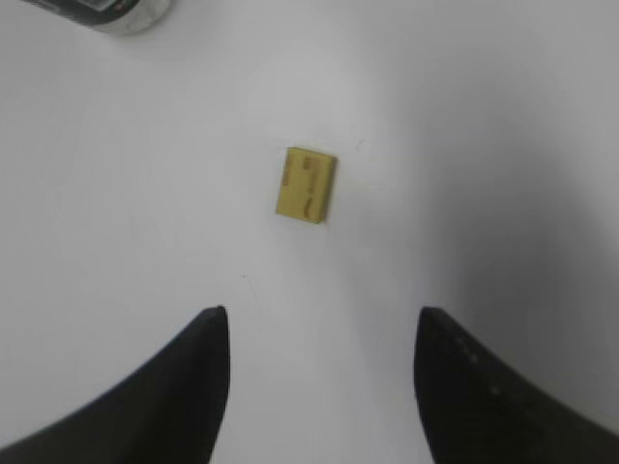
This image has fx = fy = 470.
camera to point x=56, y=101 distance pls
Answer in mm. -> About 247 mm
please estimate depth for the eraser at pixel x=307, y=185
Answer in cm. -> About 21.3 cm
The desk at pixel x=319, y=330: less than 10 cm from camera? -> No
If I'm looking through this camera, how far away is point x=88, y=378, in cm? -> About 26.1 cm
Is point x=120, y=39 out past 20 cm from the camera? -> Yes
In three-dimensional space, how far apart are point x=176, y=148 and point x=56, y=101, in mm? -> About 70 mm
